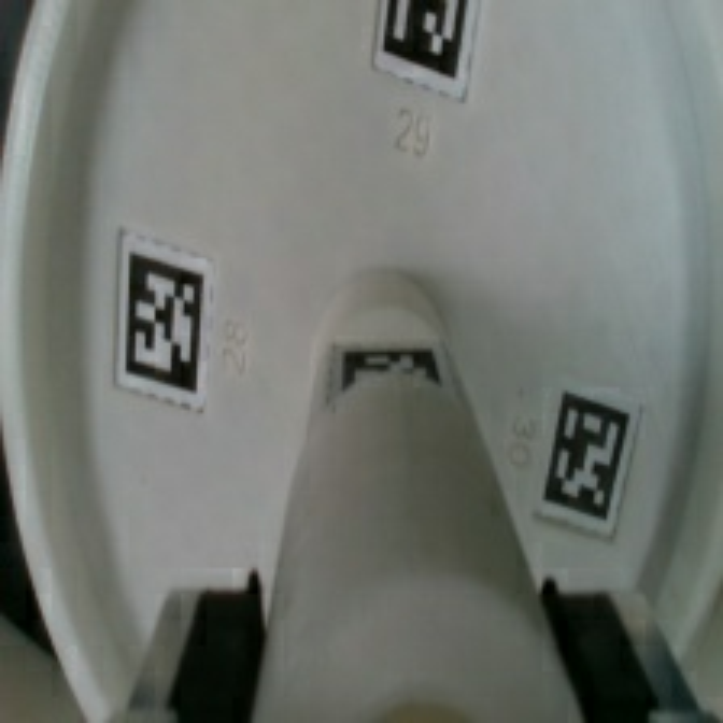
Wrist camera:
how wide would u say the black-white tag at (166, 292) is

1.0 inches

